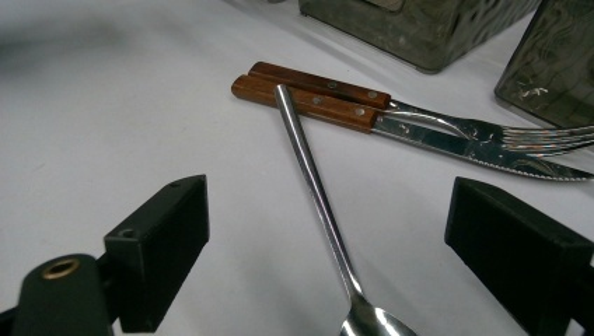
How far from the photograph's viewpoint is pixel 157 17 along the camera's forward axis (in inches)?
12.06

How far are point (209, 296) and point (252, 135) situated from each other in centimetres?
9.5

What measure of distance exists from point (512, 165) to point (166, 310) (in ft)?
0.535

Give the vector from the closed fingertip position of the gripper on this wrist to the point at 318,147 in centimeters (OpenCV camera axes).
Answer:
(0.4, -1.8, 6.2)

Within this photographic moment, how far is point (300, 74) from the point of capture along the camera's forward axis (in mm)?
202

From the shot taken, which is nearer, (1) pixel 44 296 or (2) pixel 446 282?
(1) pixel 44 296

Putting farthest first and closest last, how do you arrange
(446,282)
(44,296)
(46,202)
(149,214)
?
(46,202) > (446,282) > (149,214) > (44,296)

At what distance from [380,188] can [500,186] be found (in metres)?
0.058

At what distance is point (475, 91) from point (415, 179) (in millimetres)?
87

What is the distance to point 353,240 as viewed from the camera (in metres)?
0.137

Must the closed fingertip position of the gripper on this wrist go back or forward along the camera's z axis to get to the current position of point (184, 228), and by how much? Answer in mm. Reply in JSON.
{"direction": "back", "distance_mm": 34}

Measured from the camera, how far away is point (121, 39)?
0.281 metres

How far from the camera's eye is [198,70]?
237mm

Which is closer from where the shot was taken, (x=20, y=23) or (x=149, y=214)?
(x=149, y=214)

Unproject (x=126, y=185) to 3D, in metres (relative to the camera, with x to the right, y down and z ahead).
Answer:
(-0.094, 0.010, 0.168)

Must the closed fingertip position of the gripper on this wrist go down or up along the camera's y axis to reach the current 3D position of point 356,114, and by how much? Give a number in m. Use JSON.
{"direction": "up", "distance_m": 0.038}

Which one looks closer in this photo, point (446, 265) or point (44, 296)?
point (44, 296)

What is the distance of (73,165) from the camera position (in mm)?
181

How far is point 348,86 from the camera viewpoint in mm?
191

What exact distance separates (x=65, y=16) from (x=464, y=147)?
1.328ft

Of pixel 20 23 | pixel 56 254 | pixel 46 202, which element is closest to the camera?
pixel 56 254

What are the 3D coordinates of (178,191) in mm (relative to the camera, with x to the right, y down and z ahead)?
(-32, 6, 83)

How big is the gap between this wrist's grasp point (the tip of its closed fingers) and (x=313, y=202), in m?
0.041

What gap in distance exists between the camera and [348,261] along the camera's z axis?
0.131m

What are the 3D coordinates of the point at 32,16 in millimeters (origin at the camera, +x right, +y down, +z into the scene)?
(-287, -165, 330)

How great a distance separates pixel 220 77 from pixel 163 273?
0.185 m

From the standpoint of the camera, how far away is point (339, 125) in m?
0.184
